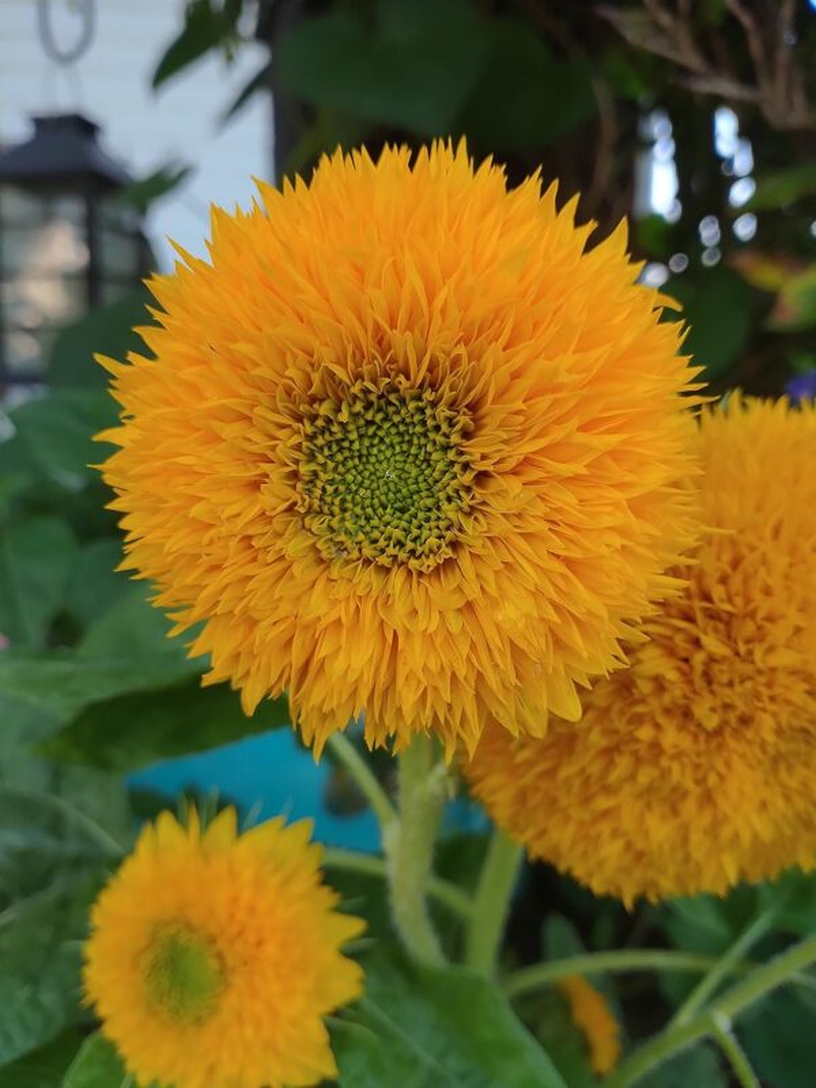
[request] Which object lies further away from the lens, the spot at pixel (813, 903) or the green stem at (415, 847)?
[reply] The spot at pixel (813, 903) is the farther one.
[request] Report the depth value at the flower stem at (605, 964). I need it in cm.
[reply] Depth: 40.4 cm.
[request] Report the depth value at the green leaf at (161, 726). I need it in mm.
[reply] Maybe 373 mm.
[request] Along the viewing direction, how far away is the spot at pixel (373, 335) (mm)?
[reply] The depth is 275 mm.
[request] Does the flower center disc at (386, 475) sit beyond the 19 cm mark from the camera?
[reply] Yes
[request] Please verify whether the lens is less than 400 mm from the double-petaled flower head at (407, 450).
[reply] Yes
